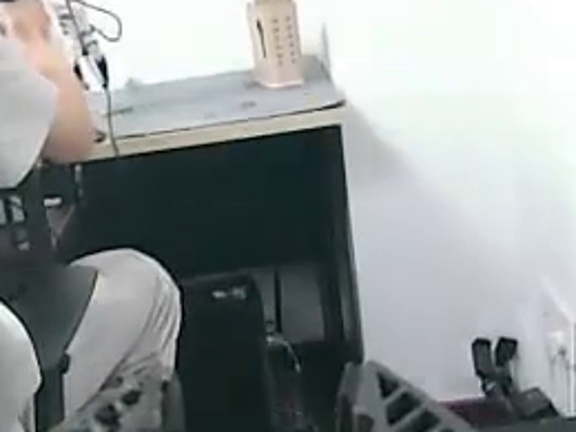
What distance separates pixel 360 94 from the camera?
4.676 feet

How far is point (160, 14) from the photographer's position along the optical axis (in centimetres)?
165.1

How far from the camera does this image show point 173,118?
1450 millimetres

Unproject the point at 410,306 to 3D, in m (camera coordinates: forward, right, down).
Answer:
(1.505, 0.183, 0.136)

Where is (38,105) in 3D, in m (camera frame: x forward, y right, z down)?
(0.826, -0.206, -0.092)

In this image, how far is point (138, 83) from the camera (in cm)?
170.6

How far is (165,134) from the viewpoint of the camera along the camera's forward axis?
54.87 inches

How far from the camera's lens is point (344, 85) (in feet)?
4.753

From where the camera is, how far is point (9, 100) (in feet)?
2.627

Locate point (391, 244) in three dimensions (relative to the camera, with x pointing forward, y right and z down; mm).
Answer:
(1493, 152, 43)

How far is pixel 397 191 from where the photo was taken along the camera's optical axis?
144.1cm

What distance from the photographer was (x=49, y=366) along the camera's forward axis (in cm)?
84.0
